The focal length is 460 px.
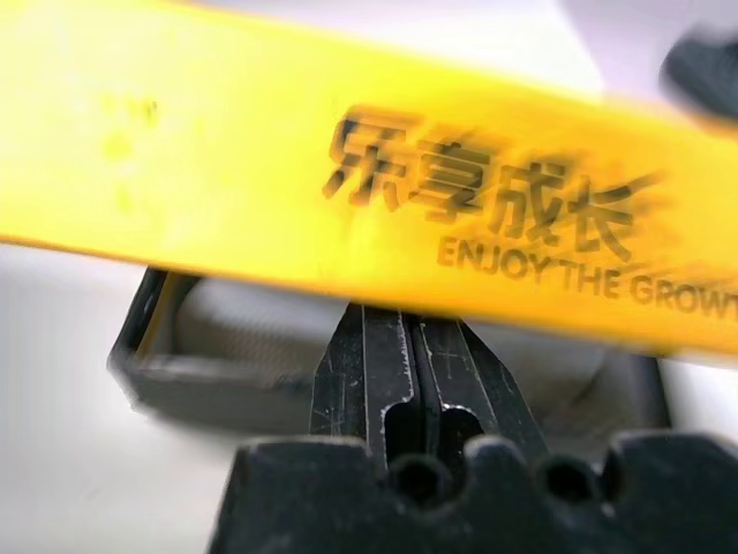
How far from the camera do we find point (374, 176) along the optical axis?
6.9cm

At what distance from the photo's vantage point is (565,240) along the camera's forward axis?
7.0 centimetres

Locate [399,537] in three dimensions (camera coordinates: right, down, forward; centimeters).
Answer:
(0.4, 2.8, 4.9)

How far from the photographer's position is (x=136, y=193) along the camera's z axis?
0.068 metres

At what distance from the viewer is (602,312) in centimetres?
7.0

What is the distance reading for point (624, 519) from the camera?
1.99 inches

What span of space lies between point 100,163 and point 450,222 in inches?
2.11

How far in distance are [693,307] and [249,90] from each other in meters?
0.078

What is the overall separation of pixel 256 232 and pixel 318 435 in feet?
0.101

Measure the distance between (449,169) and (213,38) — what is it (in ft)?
0.138

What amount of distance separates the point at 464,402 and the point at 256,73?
59 mm

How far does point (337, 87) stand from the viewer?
71 mm

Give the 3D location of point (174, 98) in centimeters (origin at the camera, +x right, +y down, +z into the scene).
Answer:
(-2.9, -2.8, 7.0)

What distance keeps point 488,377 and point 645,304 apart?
0.093 ft

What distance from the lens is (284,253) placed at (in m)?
0.068

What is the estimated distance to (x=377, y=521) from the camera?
0.050m

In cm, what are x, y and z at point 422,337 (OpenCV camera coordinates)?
(0.9, 0.9, 7.1)

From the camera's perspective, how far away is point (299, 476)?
5.5 centimetres
